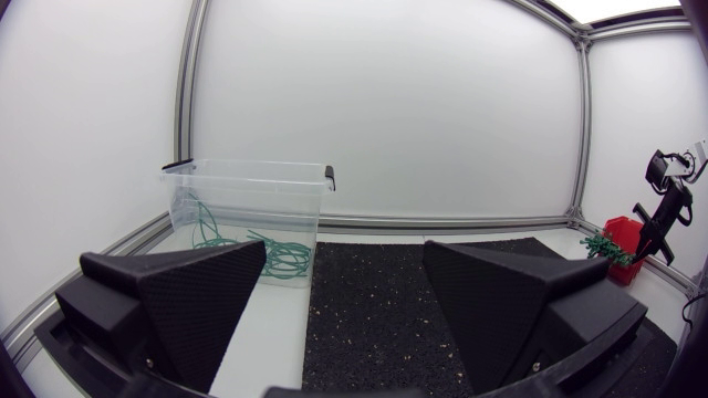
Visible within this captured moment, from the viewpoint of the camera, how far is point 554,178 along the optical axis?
2.194 ft

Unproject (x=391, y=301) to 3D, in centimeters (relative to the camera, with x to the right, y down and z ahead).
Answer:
(6.9, 17.6, 33.0)

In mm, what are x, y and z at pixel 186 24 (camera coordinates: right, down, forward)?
(-424, -420, 482)

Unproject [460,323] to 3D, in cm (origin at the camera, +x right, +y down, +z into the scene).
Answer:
(4.1, 5.0, 7.0)

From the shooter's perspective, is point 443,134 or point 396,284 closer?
point 396,284

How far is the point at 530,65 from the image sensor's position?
588 mm

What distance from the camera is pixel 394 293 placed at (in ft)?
1.147

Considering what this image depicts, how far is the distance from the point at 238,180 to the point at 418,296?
1.015 feet

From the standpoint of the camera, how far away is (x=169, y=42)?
43.4cm

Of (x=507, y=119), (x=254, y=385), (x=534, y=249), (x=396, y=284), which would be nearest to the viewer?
(x=254, y=385)

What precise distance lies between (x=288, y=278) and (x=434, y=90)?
0.558 meters

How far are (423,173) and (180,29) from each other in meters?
0.758

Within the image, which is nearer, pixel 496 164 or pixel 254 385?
pixel 254 385

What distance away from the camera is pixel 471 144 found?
63.1cm

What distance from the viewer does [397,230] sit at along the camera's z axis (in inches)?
24.35

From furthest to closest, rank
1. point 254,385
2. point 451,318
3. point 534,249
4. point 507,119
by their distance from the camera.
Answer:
point 507,119 > point 534,249 > point 254,385 > point 451,318

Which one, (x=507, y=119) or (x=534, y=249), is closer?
(x=534, y=249)

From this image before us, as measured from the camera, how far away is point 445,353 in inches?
8.80

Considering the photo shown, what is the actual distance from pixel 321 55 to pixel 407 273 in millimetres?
527

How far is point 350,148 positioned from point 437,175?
0.247 meters

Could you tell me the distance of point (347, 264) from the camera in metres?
0.433

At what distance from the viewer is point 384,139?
0.619 meters

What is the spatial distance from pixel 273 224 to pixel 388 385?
25.1 cm
